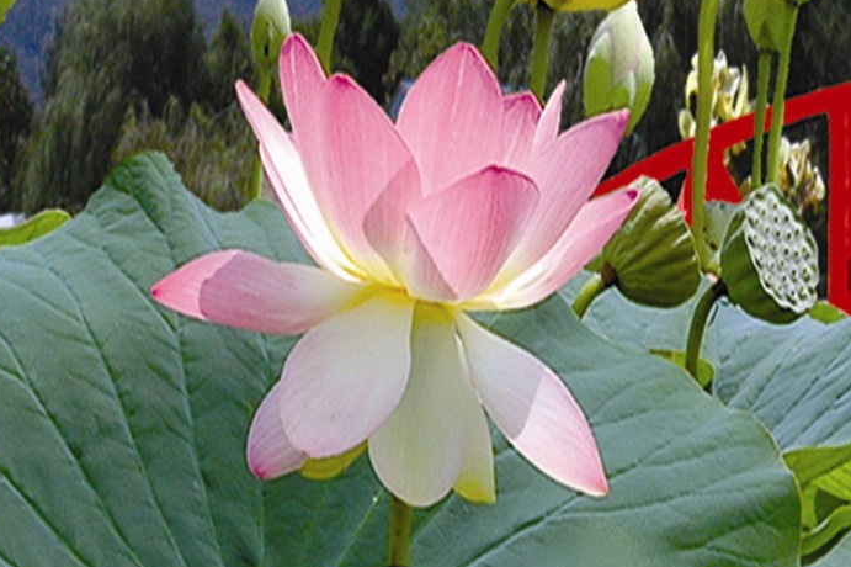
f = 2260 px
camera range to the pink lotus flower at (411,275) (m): 1.0
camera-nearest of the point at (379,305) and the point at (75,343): point at (379,305)
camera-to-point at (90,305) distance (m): 1.4
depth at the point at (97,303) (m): 1.4
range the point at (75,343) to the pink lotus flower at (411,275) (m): 0.4
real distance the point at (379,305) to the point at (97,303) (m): 0.4
